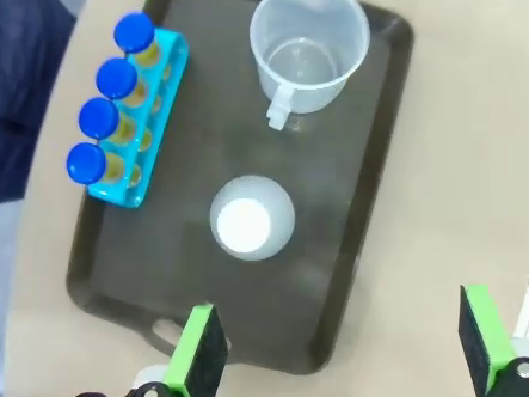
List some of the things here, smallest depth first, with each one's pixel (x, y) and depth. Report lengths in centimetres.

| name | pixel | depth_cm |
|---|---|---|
| white plastic cup | [252, 218] | 30.0 |
| blue test tube rack | [161, 80] | 41.4 |

